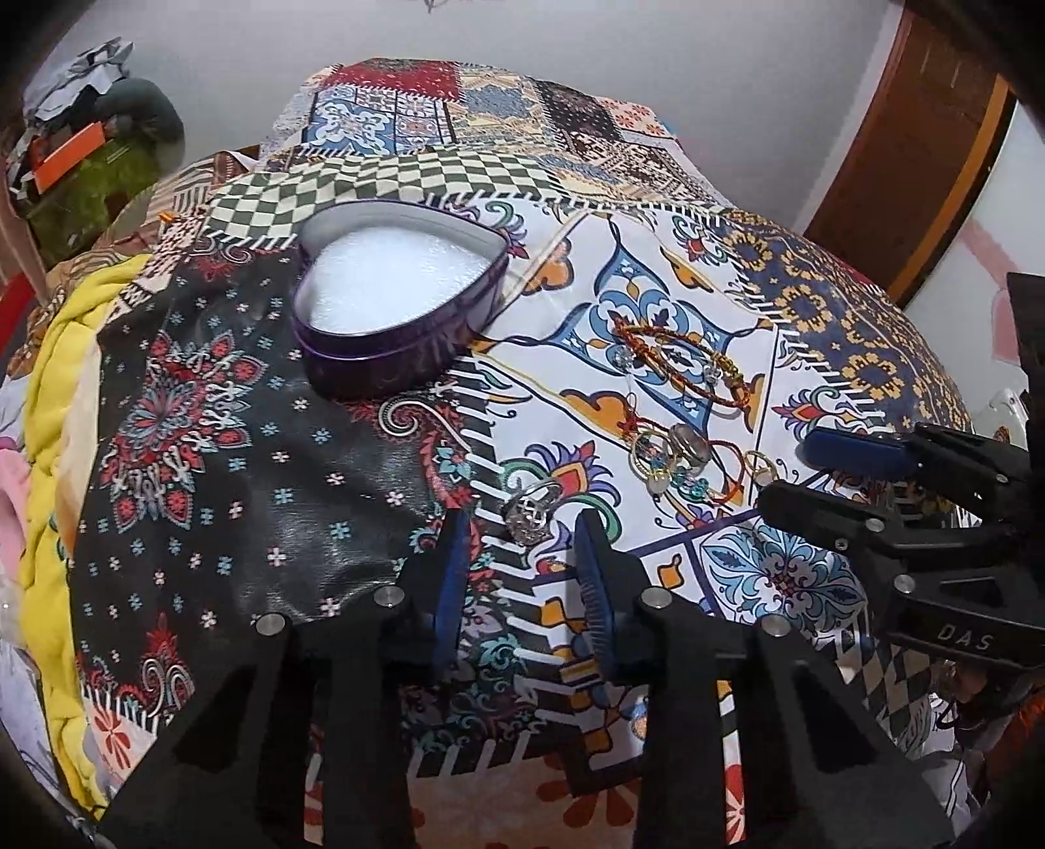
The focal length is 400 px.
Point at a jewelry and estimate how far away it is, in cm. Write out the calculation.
Pixel: (528, 514)
Endpoints: (526, 486), (549, 538)
Apparent span = √((549 − 526)² + (538 − 486)²) = 57 px
True span ≈ 2.0 cm
Distance = focal length × true span / apparent span = 400 × 2.0 / 57 = 14.0 cm
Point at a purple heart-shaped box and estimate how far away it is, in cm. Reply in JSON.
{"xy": [346, 366], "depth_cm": 13.0}
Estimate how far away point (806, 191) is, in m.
1.52
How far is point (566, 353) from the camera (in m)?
0.18
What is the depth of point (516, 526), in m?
0.13
